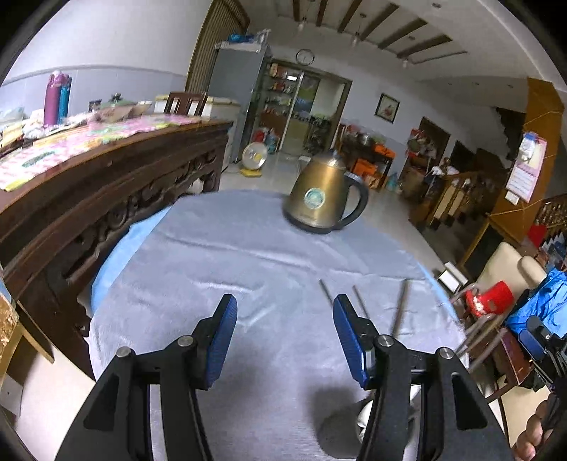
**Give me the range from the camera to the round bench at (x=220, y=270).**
40.2 cm

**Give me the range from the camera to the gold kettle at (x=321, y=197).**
55.7 cm

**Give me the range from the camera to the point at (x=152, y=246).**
38.9 cm

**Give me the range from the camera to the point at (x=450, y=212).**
265.3 cm

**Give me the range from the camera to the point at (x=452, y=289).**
158.0 cm

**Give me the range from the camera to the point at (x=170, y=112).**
115.8 cm

